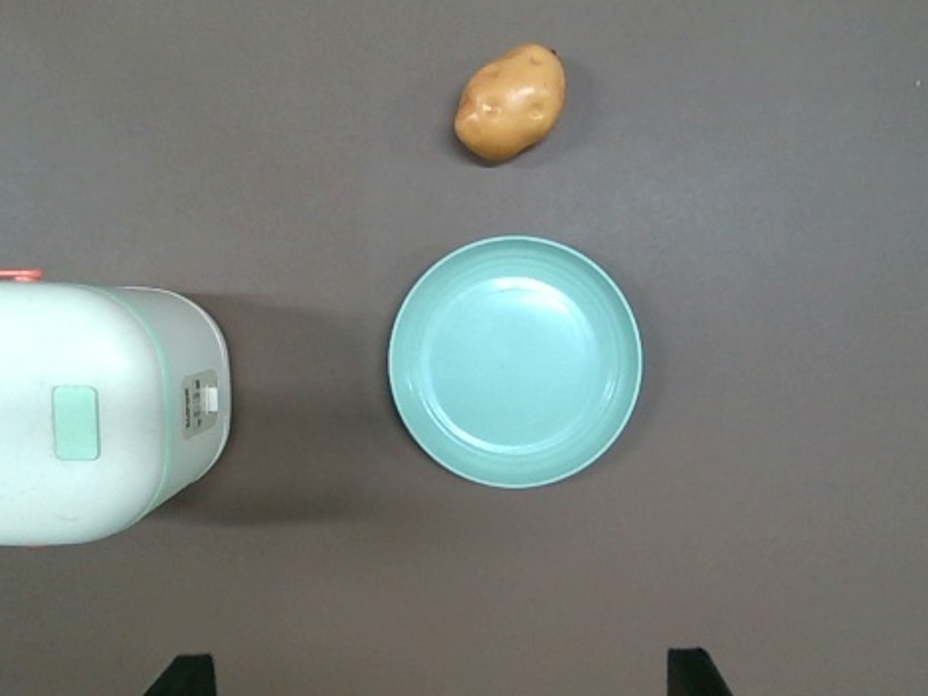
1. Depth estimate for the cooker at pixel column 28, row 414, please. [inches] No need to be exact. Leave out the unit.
17
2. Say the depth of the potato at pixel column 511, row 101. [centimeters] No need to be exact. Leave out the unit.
54
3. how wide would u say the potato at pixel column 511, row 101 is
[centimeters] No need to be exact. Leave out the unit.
9
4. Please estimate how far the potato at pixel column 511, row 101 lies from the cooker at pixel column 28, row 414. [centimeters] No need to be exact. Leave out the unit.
37
